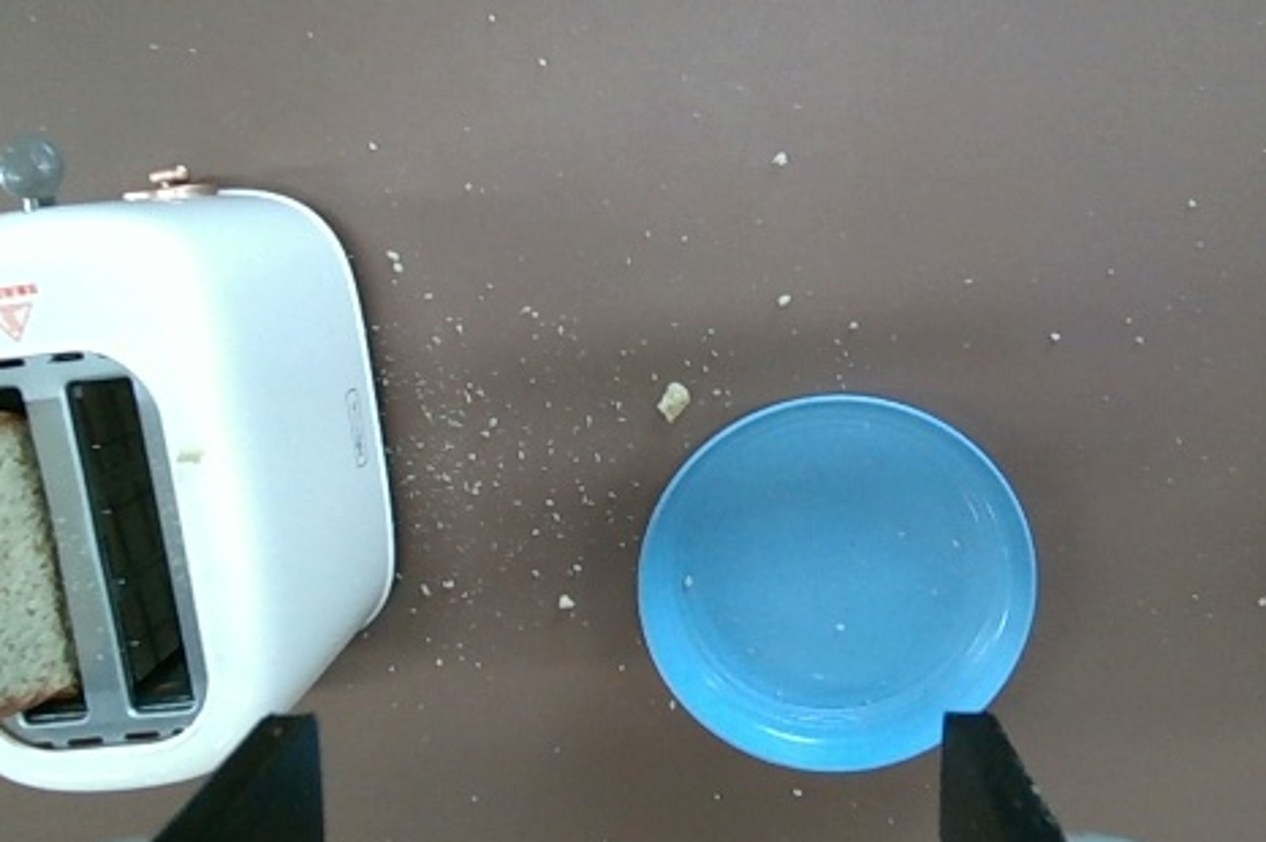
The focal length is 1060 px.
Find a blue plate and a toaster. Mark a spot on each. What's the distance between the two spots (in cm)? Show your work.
Blue plate: pixel (840, 558), depth ~ 54.1 cm
Toaster: pixel (169, 327), depth ~ 37.1 cm
Gap across the image ~ 28.5 cm
Depth gap = 54.1 - 37.1 = 17.0 cm
Distance = sqrt(gap across the image**2 + depth gap**2) = sqrt(28.5**2 + 17.0**2) = 33.2 cm
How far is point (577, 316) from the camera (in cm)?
53.0
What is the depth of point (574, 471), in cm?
54.3
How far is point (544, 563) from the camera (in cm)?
55.1
